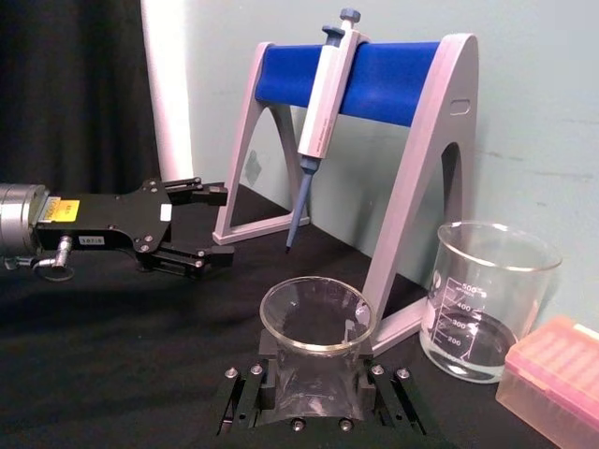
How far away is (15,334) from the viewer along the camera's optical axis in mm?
346

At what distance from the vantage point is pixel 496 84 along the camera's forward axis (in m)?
0.341

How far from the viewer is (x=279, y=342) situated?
5.56 inches

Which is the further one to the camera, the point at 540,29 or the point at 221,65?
the point at 221,65

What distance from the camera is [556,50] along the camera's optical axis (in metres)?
0.297

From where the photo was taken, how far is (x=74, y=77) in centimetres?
82.4

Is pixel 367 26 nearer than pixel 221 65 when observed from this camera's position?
Yes

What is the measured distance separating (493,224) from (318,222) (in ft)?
1.018

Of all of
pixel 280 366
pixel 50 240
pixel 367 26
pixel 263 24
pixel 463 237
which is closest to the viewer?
pixel 280 366

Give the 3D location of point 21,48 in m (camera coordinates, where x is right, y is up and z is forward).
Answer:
(-0.581, 0.372, 0.769)

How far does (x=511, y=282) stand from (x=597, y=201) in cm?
10.6

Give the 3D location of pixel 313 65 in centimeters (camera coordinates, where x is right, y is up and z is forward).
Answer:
(1.7, 17.3, 39.9)

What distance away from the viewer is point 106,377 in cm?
30.5

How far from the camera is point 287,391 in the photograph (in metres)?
0.142

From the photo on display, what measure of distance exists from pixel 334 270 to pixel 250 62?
443 mm

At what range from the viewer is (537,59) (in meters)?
0.310

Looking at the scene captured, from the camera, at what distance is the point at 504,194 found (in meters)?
0.356

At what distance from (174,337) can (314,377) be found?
25.3 centimetres

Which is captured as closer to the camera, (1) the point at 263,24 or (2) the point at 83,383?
(2) the point at 83,383

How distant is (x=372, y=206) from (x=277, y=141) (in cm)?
25.2

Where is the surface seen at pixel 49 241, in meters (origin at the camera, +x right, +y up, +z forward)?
(-0.193, -0.013, 0.284)

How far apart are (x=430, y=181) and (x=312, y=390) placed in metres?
0.329

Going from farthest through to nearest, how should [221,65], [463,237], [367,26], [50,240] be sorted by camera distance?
[221,65] → [367,26] → [463,237] → [50,240]
